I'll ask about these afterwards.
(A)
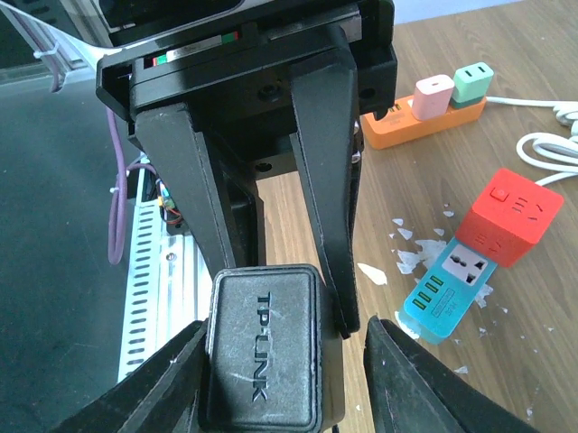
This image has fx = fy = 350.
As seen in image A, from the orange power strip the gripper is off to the left.
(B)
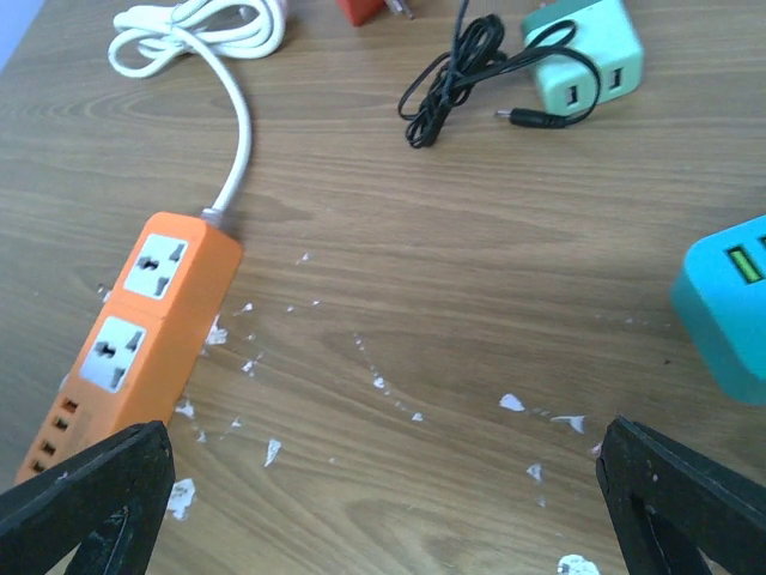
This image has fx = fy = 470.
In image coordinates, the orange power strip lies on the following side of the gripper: left.
